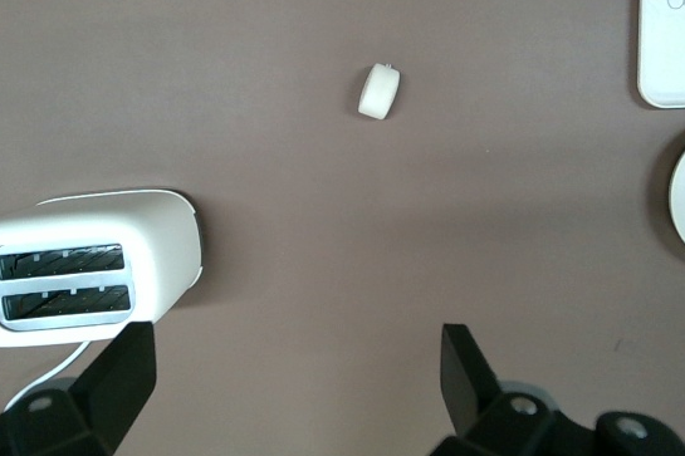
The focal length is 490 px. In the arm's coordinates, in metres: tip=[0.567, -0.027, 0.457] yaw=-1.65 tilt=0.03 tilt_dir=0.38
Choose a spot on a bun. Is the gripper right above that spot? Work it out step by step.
Bun: pixel (380, 93)
Spot straight below the gripper: (326, 196)
Offset right in the picture ≈ 0.067 m
Offset up in the picture ≈ 0.126 m
Picture right, in the arm's axes = (cos(yaw), sin(yaw)) = (cos(-1.65), sin(-1.65)) = (-0.079, -0.997)
Picture up, in the arm's axes = (-sin(yaw), cos(yaw)) = (0.997, -0.079)
Move = offset right * picture right + offset up * picture up = 0.067 * (-0.079, -0.997) + 0.126 * (0.997, -0.079) = (0.120, -0.077) m
Target = tip + move = (0.567, -0.027) + (0.120, -0.077) = (0.687, -0.104) m
Length of the move = sqrt(0.120^2 + (-0.077)^2) = 0.143 m
Lined up (within 0.02 m)? 0.143 >= 0.02, so no
